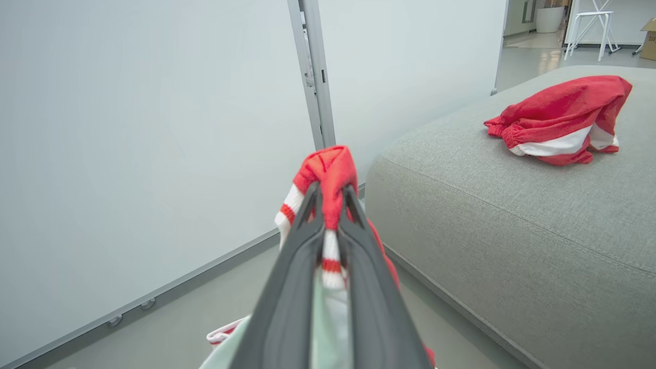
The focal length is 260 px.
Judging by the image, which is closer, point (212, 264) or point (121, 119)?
point (121, 119)

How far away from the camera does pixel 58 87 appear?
426mm

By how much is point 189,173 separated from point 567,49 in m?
4.065

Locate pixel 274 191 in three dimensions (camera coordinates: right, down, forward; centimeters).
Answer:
(-15.7, 2.0, 76.4)

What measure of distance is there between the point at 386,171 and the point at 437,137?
0.134m

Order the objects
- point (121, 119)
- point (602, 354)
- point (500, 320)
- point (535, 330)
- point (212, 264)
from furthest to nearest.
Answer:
point (212, 264), point (121, 119), point (500, 320), point (535, 330), point (602, 354)

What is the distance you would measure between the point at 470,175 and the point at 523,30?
16.260 feet

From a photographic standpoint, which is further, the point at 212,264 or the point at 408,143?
the point at 212,264

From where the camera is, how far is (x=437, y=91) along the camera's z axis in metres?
1.007

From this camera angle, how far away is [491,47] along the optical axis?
1099mm

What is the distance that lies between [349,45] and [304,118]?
0.796 ft

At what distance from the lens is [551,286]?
34.3 cm

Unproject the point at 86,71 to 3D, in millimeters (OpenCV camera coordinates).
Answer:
(-441, -207, 441)

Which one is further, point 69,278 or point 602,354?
point 69,278

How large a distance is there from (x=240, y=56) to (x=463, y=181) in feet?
1.764

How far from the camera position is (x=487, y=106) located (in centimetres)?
66.6

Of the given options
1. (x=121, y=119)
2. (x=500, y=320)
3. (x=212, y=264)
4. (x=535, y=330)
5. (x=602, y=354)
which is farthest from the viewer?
(x=212, y=264)

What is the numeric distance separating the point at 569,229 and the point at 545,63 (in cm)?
312.0

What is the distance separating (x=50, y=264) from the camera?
512 mm

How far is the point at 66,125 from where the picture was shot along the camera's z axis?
1.481ft

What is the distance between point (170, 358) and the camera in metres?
0.591

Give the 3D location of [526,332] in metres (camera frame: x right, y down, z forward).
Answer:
(0.305, 0.228, 0.397)

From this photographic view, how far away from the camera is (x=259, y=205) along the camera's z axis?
29.68 inches
